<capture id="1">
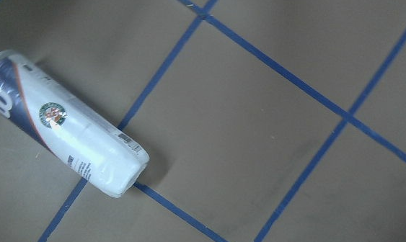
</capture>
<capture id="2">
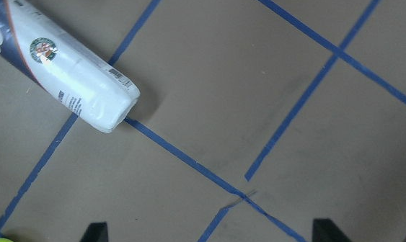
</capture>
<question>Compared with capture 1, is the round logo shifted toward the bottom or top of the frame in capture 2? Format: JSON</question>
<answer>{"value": "top"}</answer>
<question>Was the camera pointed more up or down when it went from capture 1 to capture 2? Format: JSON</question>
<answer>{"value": "down"}</answer>
